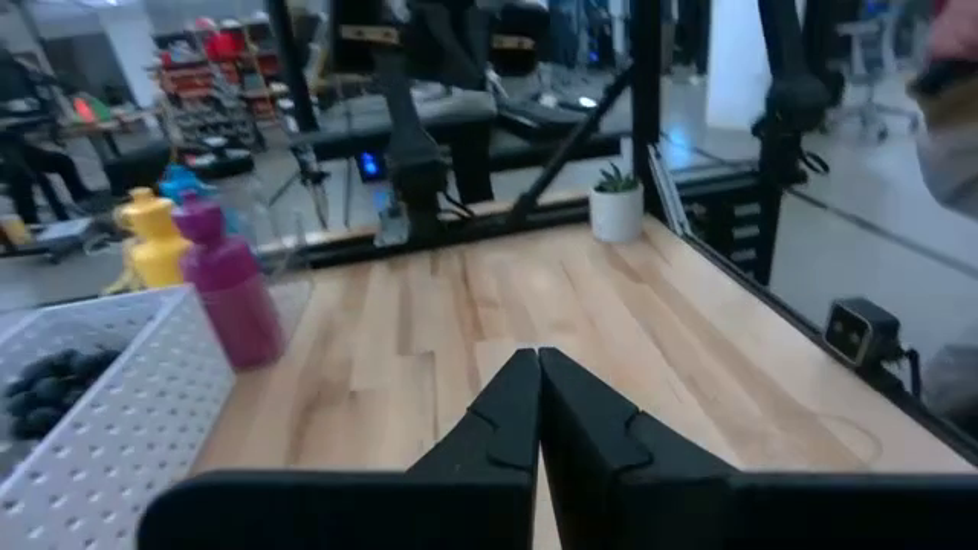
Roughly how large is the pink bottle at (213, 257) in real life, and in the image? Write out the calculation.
True span ≈ 20.0 cm
Edges: (181, 192), (266, 362)
Span in the image = √((266 - 181)² + (362 - 192)²) = 190 px
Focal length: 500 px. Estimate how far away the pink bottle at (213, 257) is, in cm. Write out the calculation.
Distance from the camera = focal length · true span / span in the image = 500 · 20.0 / 190 = 52.6 cm
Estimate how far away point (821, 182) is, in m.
3.097
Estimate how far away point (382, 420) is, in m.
0.451
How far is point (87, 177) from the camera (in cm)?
381.6
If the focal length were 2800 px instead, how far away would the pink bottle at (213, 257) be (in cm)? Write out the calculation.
Distance from the camera = focal length · true span / span in the image = 2800 · 20.0 / 190 = 294.7 cm
